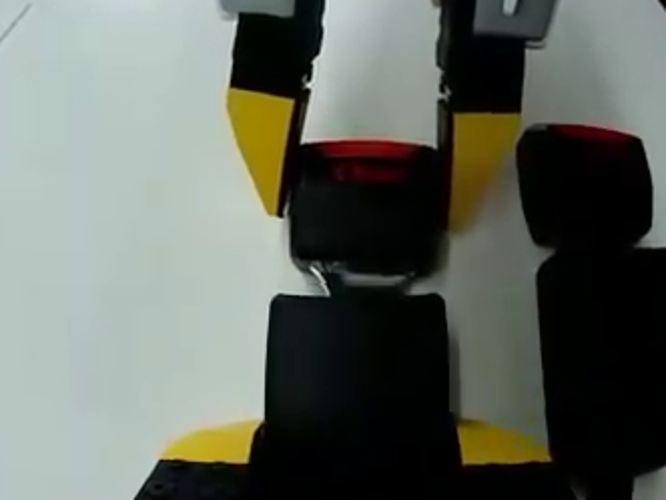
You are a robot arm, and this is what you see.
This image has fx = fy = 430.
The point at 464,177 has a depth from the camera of 0.134m.
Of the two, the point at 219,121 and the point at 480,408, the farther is the point at 219,121.
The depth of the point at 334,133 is 0.177m.
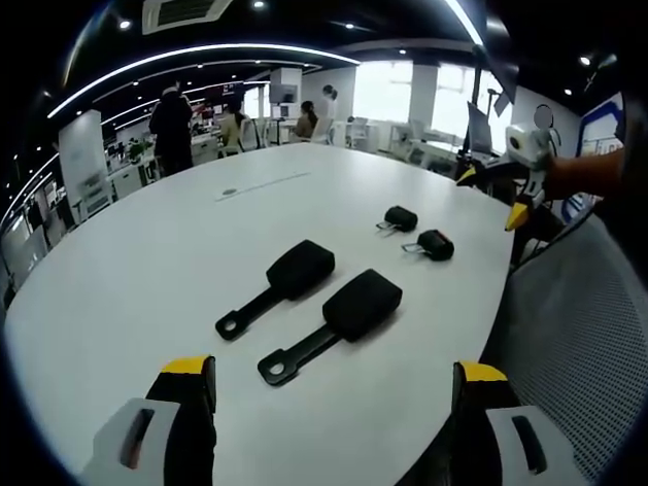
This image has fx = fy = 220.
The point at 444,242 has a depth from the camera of 0.295m.
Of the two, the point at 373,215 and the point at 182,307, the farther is the point at 373,215.
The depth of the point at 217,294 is 0.237m.
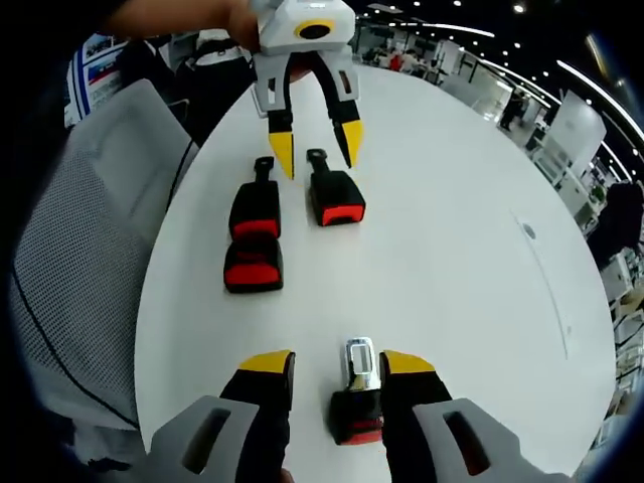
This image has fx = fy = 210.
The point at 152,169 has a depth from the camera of 0.233m.
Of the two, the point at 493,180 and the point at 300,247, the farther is the point at 493,180.
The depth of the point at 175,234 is 0.212m.
